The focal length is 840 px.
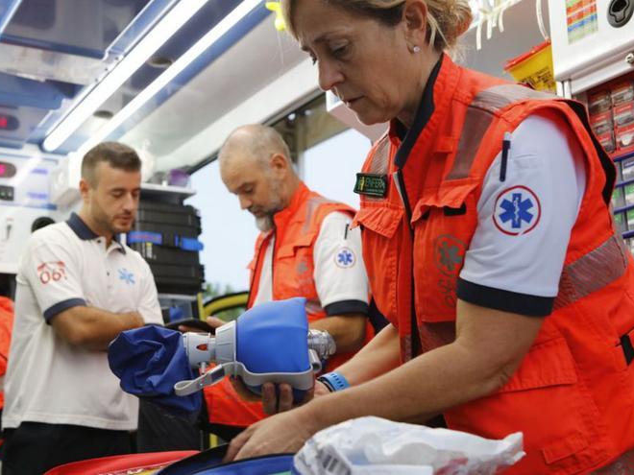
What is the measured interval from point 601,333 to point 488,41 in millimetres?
1714

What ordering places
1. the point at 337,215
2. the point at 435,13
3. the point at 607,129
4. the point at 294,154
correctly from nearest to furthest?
the point at 435,13, the point at 607,129, the point at 337,215, the point at 294,154

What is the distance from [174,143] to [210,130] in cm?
41

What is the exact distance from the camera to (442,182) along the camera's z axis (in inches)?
51.4

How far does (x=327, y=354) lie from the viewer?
1647 mm

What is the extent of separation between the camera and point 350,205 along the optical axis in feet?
9.78

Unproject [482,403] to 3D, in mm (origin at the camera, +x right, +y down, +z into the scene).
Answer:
(240, 241, 1223)

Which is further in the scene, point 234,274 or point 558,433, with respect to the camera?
point 234,274

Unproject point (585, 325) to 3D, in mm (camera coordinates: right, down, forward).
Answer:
(389, 128, 1234)

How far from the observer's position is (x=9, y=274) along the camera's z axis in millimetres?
5034

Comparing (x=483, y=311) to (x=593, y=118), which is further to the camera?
(x=593, y=118)

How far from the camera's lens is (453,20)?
153 cm

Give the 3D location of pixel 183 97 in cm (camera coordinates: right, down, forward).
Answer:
(-89, -94, 555)

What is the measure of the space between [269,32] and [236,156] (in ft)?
5.78

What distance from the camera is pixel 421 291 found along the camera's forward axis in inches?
52.4

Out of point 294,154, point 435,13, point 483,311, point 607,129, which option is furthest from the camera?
point 294,154

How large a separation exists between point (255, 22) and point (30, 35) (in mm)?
1245

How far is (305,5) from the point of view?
1433mm

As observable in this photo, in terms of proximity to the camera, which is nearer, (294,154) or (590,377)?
(590,377)

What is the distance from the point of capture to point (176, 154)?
648 cm

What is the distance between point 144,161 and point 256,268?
2.27 metres

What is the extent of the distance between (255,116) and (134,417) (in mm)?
2940

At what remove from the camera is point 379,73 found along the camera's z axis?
1427mm
